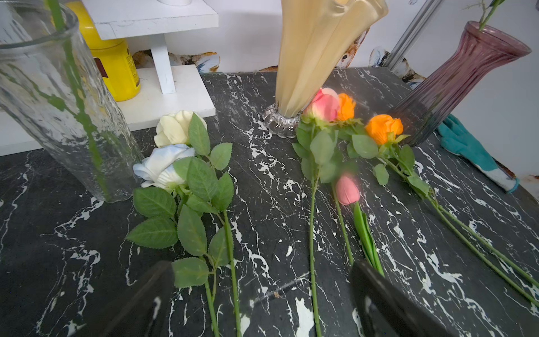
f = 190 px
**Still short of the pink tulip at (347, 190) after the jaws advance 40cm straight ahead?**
no

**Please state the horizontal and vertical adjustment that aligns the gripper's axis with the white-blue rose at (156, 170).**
The gripper should go 14.0cm to the left and 2.9cm down.

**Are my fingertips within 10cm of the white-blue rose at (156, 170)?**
no

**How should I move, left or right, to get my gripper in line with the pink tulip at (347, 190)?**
It's right for the pink tulip at (347, 190).

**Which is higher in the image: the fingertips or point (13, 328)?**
In the image, the fingertips appear higher than point (13, 328).

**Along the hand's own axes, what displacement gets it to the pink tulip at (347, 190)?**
The hand-frame displacement from the fingertips to the pink tulip at (347, 190) is 13.7cm to the right, 8.7cm down and 19.6cm forward.

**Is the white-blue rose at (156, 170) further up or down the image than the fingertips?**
In the image, the white-blue rose at (156, 170) appears further up.

